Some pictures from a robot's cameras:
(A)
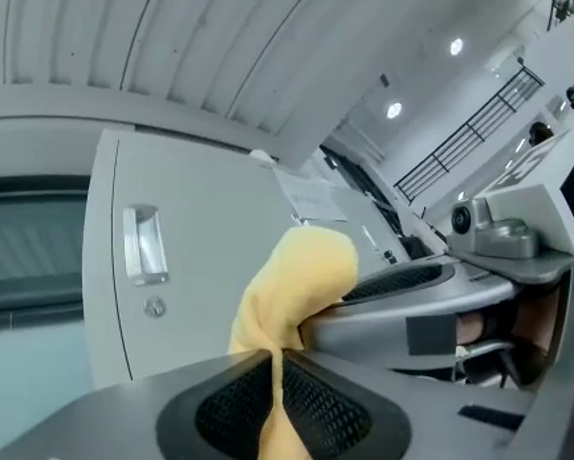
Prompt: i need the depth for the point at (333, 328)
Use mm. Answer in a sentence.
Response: The picture puts the point at (333, 328) at a depth of 88 millimeters.

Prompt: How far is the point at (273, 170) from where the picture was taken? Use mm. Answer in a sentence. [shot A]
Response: The camera is separated from the point at (273, 170) by 488 millimeters.

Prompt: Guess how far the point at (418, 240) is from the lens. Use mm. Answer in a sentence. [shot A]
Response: The distance between the lens and the point at (418, 240) is 1408 millimeters.

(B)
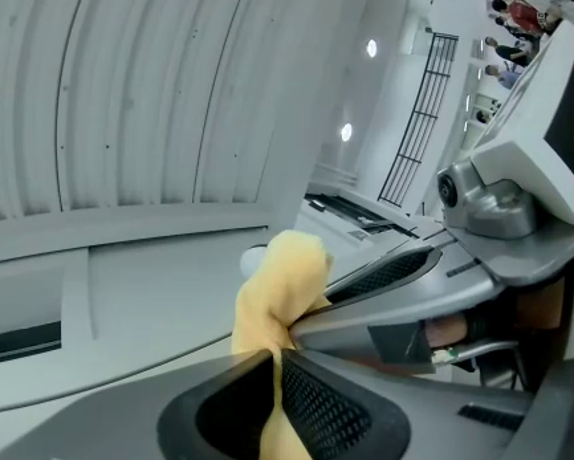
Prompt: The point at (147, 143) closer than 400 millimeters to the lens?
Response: No.

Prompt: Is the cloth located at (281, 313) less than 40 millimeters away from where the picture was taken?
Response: No.

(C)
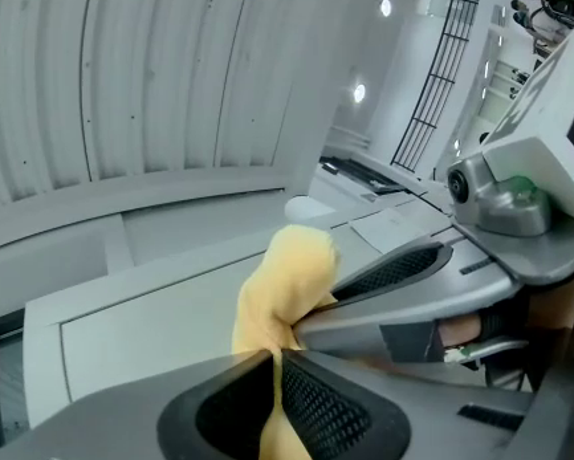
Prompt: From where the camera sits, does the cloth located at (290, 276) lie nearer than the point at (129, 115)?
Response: Yes.

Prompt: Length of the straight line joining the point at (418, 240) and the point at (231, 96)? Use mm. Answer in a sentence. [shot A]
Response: Between the point at (418, 240) and the point at (231, 96), the distance is 1738 millimeters.

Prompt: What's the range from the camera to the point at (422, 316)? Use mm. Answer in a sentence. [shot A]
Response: From the lens, the point at (422, 316) is about 68 millimeters away.

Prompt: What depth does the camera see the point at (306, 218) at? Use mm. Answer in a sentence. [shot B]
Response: Measured from the camera, the point at (306, 218) is 2132 millimeters away.

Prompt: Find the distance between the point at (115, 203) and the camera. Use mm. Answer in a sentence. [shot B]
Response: Measured from the camera, the point at (115, 203) is 865 millimeters away.

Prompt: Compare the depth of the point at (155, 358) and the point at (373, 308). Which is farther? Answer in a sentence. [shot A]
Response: Comparing the point at (373, 308) and the point at (155, 358), the more distant object is the point at (155, 358).

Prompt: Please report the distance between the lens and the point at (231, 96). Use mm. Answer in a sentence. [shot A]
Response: The picture puts the point at (231, 96) at a depth of 1281 millimeters.

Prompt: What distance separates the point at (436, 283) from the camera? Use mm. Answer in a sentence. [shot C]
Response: The distance from the camera to the point at (436, 283) is 77 millimeters.

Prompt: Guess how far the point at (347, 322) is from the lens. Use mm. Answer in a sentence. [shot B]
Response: The point at (347, 322) is at a depth of 88 millimeters.

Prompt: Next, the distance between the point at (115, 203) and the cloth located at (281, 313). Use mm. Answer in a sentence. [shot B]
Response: A string stretched from the point at (115, 203) to the cloth located at (281, 313) would measure 1195 millimeters.

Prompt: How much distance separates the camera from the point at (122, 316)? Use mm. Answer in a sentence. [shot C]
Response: The point at (122, 316) is at a depth of 104 millimeters.

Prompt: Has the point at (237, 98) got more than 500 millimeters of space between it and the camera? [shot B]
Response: Yes.

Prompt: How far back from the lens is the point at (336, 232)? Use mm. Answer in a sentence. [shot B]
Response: The point at (336, 232) has a depth from the camera of 1954 millimeters.

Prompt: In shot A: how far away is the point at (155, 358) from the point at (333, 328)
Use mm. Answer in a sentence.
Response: The real-world distance between the point at (333, 328) and the point at (155, 358) is approximately 163 millimeters.

